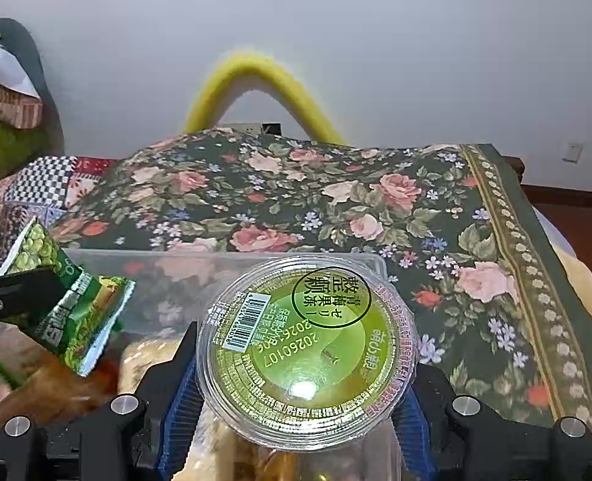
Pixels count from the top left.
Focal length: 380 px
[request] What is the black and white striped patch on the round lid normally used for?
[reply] Scanning at a checkout
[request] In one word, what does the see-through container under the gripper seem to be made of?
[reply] Plastic
[request] Check which of pixel 453,380 and the jelly cup located at 303,350 is farther from the camera.
[reply] It's pixel 453,380.
[request] Using depth, how far is pixel 182,5 from the jelly cup located at 303,350 (millimetres)?
[reply] Roughly 1342 mm in a straight line.
[request] What's the straight distance from pixel 463,244 over to pixel 195,197 (millimetres)?
[reply] Approximately 300 mm.
[request] Less than 500 mm between the lens and pixel 169,0?
[reply] No.
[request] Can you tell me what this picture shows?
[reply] A black gripper holds a round, green-labelled sealed cup above a clear plastic container of packaged items, with dark floral fabric and a pale wall behind.
